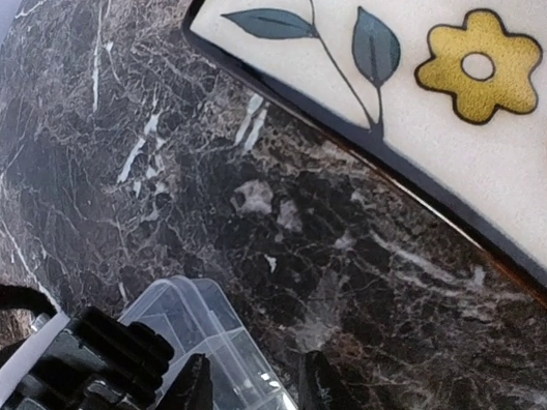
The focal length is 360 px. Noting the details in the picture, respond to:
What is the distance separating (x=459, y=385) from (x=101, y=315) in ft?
0.341

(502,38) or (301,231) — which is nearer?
(502,38)

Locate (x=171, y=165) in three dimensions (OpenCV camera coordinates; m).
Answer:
(-0.042, -0.016, 0.140)

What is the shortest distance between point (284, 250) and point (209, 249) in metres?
0.030

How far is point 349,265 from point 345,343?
0.023 meters

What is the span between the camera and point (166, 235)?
138mm

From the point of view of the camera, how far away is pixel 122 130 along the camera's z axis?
0.161 metres

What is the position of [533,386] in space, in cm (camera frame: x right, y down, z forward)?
(6.9, 4.9, 6.9)

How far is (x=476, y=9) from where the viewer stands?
78mm

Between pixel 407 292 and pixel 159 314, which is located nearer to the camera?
pixel 407 292

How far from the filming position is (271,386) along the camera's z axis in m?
0.099

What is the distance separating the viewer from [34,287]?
0.207 metres

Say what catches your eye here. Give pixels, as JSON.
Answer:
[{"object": "floral placemat", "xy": [470, 63]}]

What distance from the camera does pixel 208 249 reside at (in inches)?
4.98

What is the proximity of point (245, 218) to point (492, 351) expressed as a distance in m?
0.087

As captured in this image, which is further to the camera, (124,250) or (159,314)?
(124,250)

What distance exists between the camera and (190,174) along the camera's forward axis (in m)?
0.134

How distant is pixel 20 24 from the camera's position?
0.318 metres
